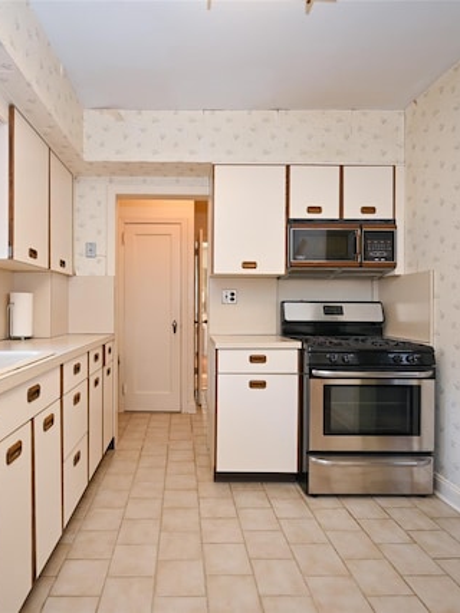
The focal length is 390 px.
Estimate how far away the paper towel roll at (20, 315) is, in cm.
242.4
